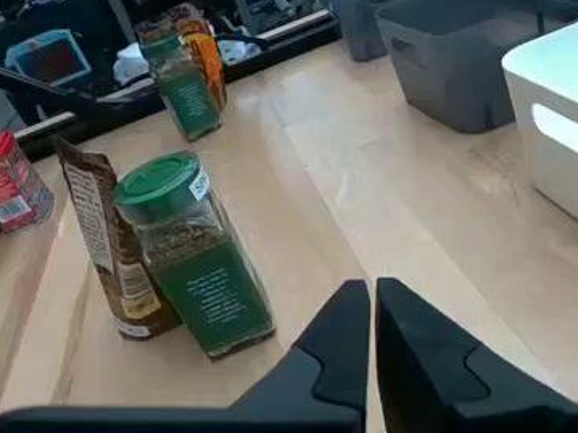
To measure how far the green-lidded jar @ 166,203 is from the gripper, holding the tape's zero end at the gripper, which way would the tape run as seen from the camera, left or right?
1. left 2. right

1

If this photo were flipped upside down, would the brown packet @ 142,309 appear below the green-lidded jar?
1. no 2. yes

1

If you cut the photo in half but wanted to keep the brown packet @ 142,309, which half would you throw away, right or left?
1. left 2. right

2

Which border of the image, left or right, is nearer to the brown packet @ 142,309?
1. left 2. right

1

